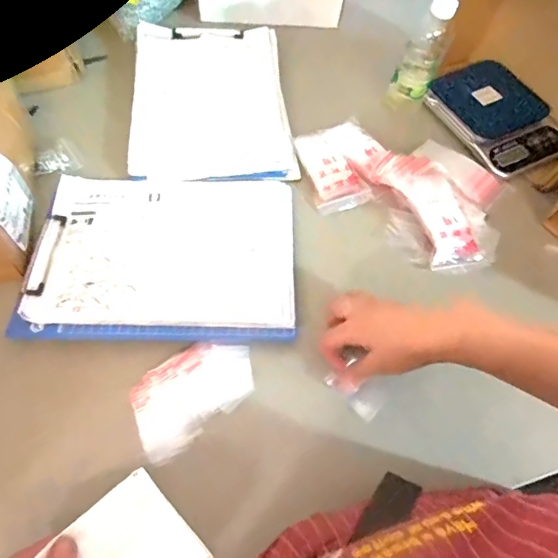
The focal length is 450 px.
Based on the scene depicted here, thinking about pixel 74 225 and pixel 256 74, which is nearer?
pixel 74 225

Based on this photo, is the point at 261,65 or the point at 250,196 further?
the point at 261,65

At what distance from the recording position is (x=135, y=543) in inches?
14.62

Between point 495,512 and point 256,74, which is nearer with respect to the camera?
point 495,512

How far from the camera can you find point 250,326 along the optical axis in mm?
497

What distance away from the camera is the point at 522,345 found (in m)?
0.383

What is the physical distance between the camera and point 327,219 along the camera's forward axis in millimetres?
590

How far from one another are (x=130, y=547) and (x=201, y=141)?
0.496m

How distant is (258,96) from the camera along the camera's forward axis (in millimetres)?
684

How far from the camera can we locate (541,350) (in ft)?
1.237

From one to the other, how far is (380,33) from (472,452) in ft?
2.379

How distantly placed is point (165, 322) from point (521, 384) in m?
0.355

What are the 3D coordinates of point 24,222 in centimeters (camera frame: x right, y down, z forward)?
(-29.6, -6.6, 52.2)

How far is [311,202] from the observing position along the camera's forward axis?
59.8 centimetres

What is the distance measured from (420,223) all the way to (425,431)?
10.36 inches

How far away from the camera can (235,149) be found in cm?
63.3

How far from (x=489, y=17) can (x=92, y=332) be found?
72.9cm

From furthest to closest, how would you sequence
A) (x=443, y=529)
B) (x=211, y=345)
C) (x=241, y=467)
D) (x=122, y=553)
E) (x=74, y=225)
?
(x=74, y=225), (x=211, y=345), (x=241, y=467), (x=122, y=553), (x=443, y=529)

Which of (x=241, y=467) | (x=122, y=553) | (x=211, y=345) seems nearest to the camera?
(x=122, y=553)

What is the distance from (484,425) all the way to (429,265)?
0.196m

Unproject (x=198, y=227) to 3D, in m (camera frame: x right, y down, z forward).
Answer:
(-0.102, -0.065, 0.567)

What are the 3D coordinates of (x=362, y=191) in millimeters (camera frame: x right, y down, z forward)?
(113, -119, 610)

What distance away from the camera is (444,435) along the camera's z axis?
467 millimetres
